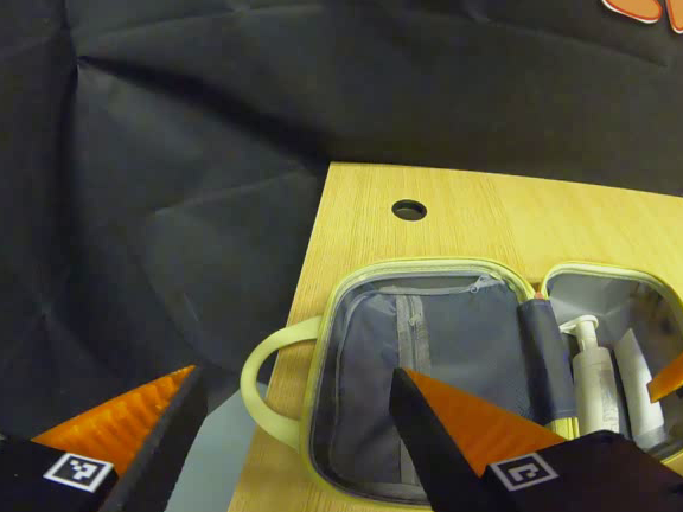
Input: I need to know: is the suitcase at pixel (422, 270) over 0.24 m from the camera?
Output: Yes.
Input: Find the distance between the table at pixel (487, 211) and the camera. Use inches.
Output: 24.4 in from the camera.
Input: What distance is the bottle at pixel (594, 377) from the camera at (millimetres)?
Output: Depth: 332 mm.
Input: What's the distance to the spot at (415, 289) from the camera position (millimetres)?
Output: 451 mm.
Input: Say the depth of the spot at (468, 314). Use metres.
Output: That's 0.421 m.
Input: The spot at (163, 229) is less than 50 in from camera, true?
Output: Yes.
